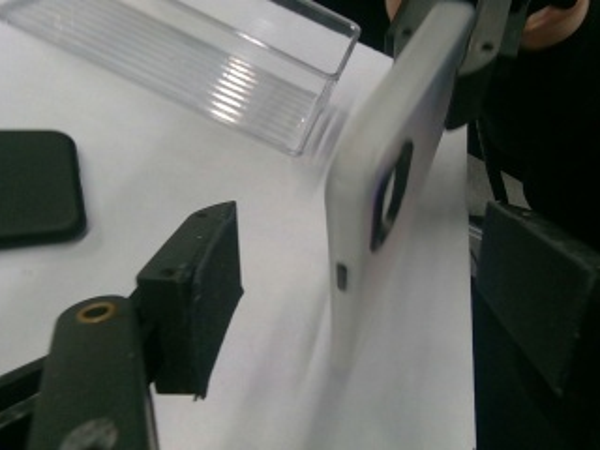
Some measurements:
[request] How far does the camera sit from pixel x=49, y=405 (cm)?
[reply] 5
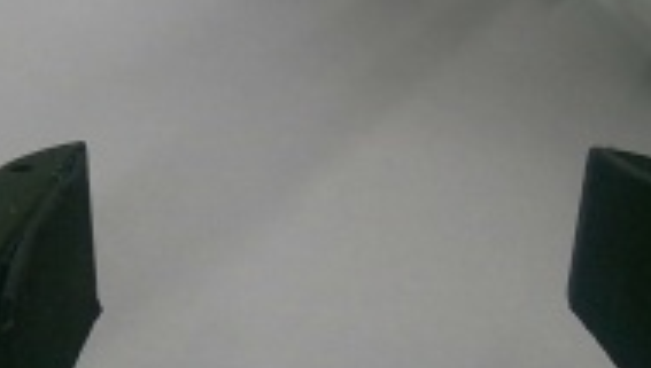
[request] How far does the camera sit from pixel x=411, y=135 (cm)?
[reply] 25
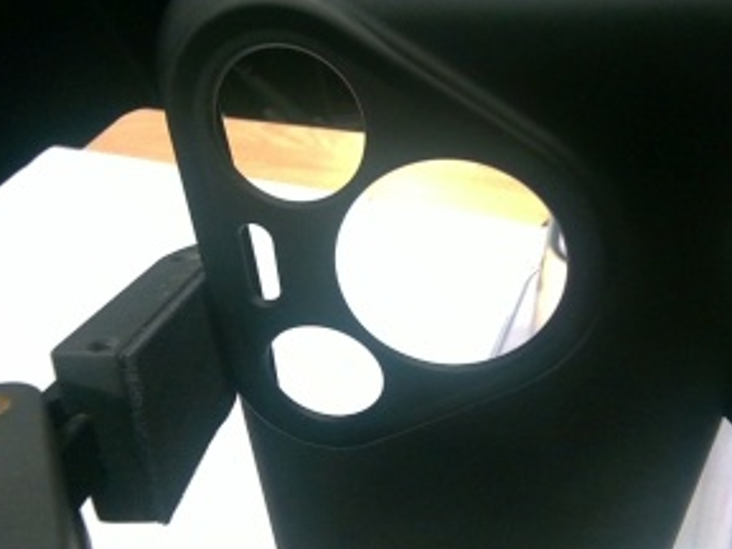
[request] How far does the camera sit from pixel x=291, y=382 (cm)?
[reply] 34
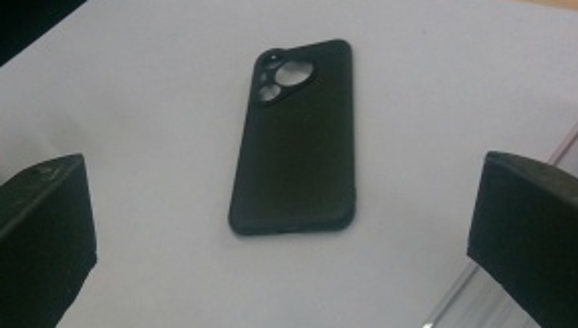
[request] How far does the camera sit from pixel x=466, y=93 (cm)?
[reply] 29
